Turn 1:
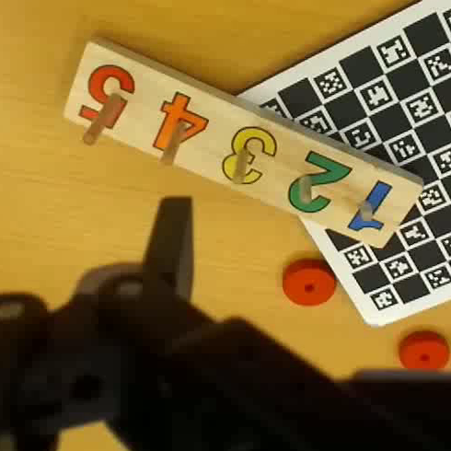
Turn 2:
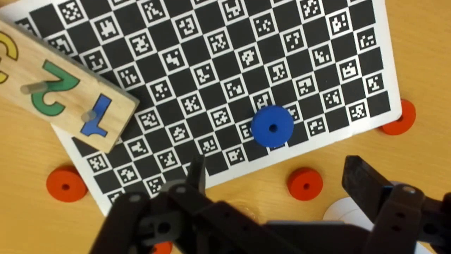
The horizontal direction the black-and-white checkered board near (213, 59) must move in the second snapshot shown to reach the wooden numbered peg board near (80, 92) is left.
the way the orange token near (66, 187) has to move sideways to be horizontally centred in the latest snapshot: right.
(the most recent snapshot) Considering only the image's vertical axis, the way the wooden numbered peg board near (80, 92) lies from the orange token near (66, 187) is up.
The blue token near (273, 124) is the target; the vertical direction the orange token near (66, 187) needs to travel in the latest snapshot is up.
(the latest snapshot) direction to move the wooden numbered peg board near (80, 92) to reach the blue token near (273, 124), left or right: right
